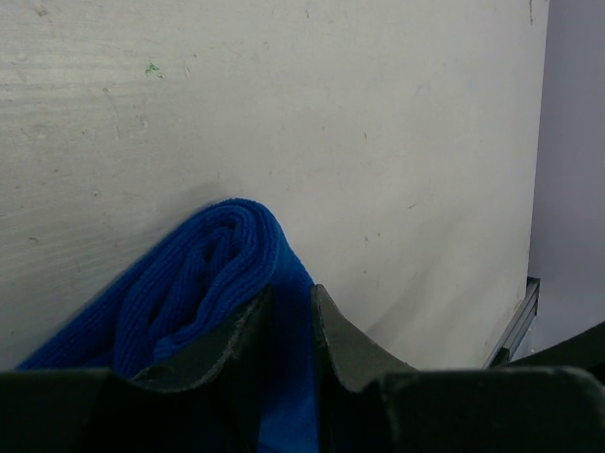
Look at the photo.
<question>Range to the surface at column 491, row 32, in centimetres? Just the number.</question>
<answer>36.0</answer>
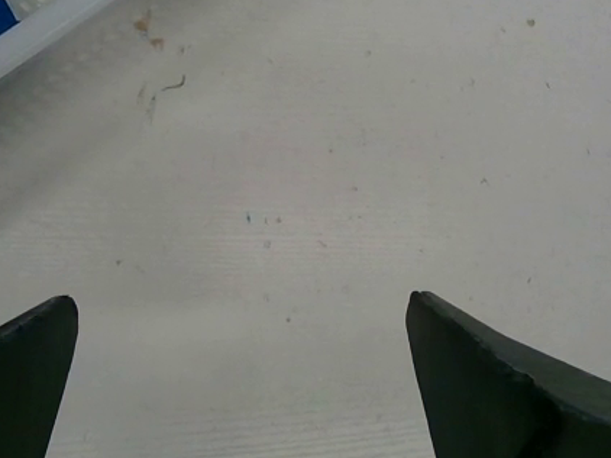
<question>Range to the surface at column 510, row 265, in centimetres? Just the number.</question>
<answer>37.3</answer>
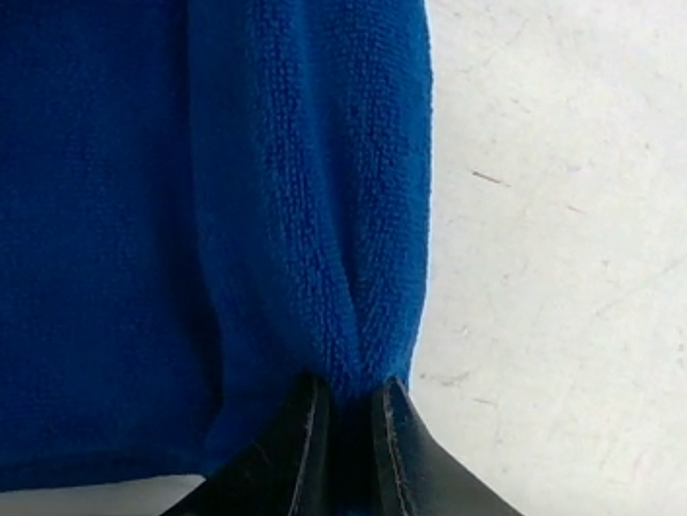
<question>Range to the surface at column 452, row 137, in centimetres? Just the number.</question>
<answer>21.5</answer>
